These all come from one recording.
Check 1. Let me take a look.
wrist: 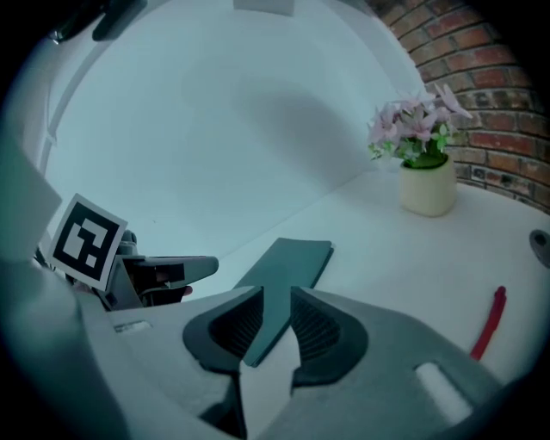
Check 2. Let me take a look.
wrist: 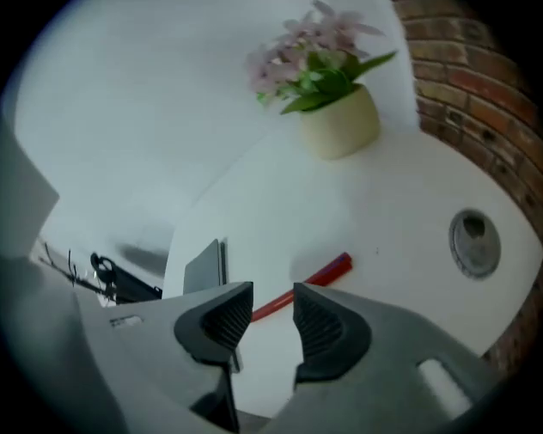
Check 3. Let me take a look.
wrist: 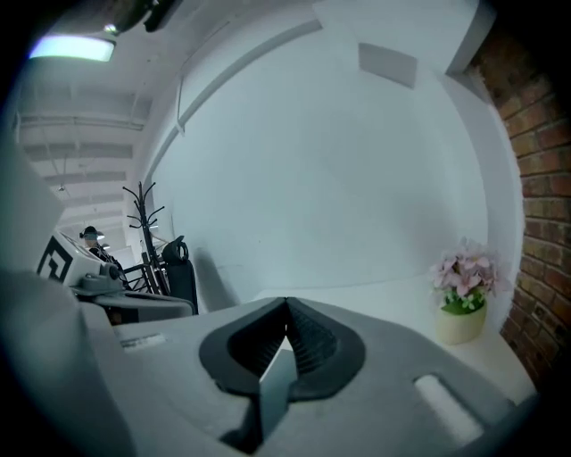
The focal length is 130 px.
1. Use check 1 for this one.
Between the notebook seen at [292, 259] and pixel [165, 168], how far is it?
about 18.6 inches
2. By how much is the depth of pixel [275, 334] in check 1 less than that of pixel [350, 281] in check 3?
14.7 inches
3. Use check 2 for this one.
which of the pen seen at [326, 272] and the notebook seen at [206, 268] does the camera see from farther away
the notebook
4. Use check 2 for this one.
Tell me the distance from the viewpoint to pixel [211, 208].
about 14.8 inches
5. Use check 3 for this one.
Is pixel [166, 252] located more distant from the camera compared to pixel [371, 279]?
yes
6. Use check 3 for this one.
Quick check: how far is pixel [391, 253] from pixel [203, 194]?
about 43.7 inches
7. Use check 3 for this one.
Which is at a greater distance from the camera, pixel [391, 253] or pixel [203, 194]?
pixel [203, 194]
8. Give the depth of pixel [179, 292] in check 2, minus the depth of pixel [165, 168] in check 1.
-2.2 inches
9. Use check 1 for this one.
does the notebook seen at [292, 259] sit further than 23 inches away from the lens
no
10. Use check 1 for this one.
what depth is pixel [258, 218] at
about 16.9 inches
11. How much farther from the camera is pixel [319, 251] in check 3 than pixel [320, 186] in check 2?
15.1 inches
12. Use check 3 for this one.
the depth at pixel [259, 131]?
about 23.5 inches
